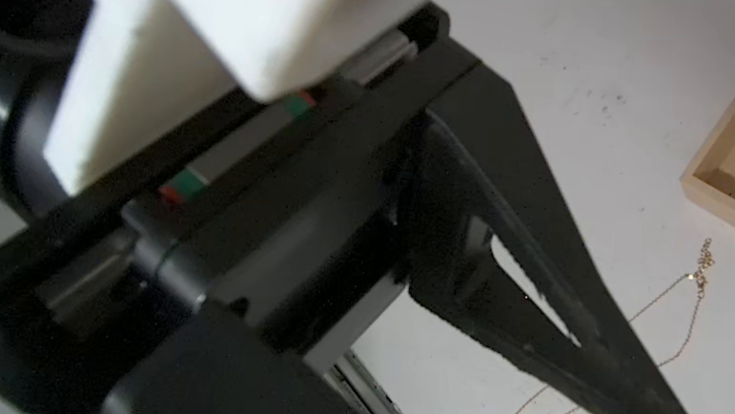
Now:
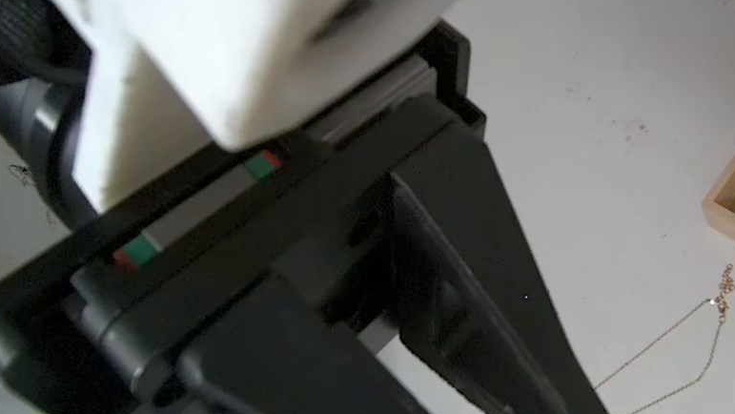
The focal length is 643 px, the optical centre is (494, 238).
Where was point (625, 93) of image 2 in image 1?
[602, 63]
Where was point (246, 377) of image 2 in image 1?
moved
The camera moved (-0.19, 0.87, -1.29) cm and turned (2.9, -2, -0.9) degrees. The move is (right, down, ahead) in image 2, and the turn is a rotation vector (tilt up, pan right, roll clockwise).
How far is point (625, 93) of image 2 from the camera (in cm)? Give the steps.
Same point in image 1: (602, 63)
Lens distortion: small, but non-square pixels can throw off triangulation
Depth by eye ~ 57.0 cm
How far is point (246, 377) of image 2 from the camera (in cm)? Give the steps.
Same point in image 1: it moved, so can't triangulate
Depth by eye ~ 10.2 cm
